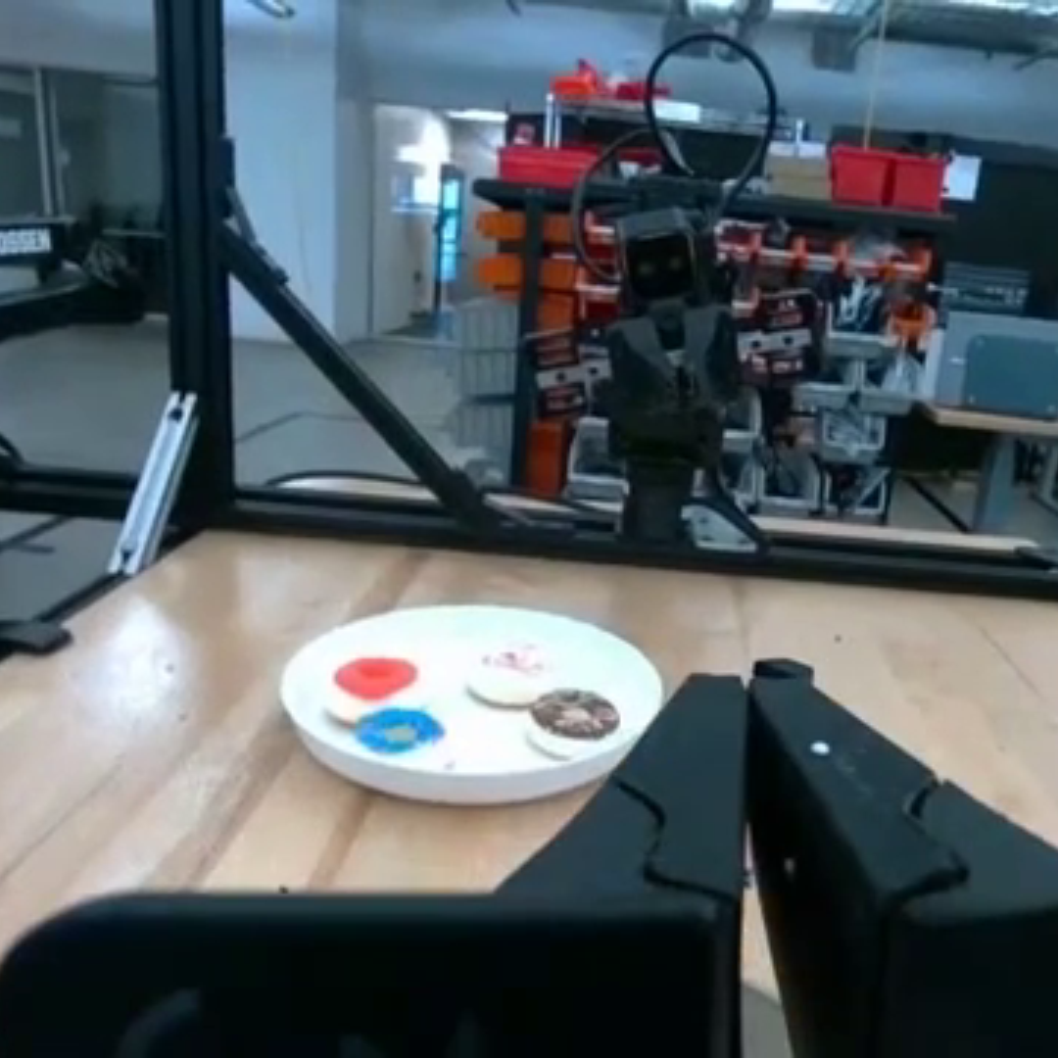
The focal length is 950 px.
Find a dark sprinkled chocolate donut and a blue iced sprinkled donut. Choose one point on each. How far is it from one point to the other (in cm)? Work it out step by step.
Dark sprinkled chocolate donut: at (574, 715), depth: about 47.6 cm
Blue iced sprinkled donut: at (398, 730), depth: about 44.9 cm
Difference across the image: about 8.1 cm
Depth difference = 47.6 - 44.9 = 2.7 cm
Distance = sqrt(difference across the image^2 + depth difference^2) = sqrt(8.1^2 + 2.7^2) = 8.5 cm
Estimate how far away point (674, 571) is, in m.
0.76
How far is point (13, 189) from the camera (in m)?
4.37
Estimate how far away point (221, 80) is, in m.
0.68
